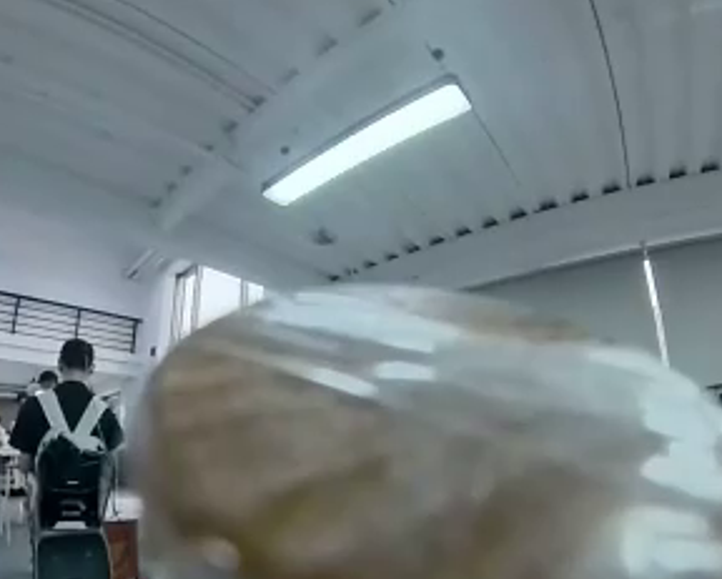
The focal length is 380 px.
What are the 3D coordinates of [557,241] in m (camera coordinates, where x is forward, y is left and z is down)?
(2.834, -1.523, -0.422)

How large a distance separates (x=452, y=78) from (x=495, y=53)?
0.418m

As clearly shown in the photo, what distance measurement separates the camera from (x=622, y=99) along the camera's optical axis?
1.828m

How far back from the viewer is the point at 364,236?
3396mm

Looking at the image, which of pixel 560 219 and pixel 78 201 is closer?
pixel 78 201

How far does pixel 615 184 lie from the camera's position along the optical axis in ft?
8.237

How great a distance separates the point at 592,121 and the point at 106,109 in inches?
105.96

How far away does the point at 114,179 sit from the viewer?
240.4 centimetres

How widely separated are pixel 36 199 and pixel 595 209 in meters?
3.896

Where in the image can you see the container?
(447, 532)

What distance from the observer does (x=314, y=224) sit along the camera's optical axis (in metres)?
3.190

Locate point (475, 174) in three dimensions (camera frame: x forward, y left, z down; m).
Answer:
(2.587, -0.769, -0.807)

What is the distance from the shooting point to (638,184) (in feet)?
8.119

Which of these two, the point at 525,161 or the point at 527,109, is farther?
the point at 525,161

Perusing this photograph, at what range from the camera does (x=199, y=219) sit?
117.81 inches

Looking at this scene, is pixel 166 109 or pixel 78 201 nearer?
pixel 166 109

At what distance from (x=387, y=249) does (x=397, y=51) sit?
204.1 centimetres

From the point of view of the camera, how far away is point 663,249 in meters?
2.480
